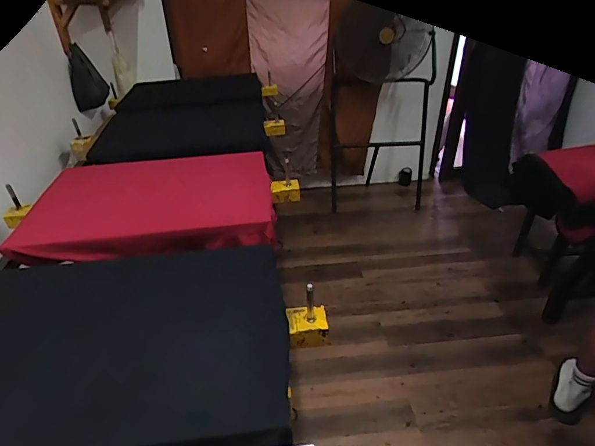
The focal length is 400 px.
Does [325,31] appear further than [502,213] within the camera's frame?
No

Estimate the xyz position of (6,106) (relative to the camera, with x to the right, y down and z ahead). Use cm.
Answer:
(-112.1, -44.9, 154.8)

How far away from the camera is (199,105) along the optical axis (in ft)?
4.744

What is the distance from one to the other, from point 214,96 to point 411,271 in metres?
1.281

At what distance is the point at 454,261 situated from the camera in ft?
6.940

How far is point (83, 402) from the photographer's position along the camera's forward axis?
0.655 metres

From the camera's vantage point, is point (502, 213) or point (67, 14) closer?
point (67, 14)

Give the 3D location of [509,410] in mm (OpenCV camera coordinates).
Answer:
(768, 679, 1451)

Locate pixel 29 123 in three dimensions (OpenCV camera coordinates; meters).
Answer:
(-1.074, -0.399, 1.608)

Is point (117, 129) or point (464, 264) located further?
point (464, 264)

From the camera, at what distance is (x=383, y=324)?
1735mm

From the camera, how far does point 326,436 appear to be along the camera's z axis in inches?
53.69

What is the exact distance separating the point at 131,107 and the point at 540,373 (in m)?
1.887

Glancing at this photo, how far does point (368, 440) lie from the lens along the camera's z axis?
1.346 metres

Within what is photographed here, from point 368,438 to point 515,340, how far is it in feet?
2.652

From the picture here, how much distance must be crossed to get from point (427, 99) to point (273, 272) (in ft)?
4.197

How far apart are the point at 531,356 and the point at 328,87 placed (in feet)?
4.983

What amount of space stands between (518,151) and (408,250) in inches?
41.43

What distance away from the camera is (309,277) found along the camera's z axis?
6.893 ft

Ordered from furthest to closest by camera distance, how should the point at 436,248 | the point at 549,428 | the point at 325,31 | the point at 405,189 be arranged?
the point at 405,189
the point at 436,248
the point at 325,31
the point at 549,428

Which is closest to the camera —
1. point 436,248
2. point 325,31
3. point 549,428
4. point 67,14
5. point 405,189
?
point 549,428

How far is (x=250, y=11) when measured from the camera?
6.501 feet

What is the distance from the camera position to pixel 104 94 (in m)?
1.687
